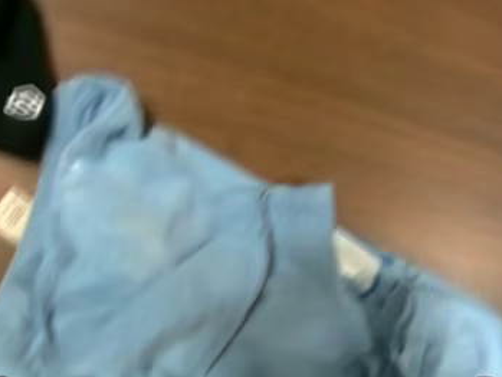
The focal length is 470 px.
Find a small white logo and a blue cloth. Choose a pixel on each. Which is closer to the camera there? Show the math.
Small white logo: at (25, 102), depth ≈ 26.8 cm
Blue cloth: at (173, 323), depth ≈ 30.2 cm
Comparison: 26.8 < 30.2
Closer to the camera: small white logo
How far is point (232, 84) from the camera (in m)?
0.31
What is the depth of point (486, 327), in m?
0.38
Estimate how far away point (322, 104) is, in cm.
33.1
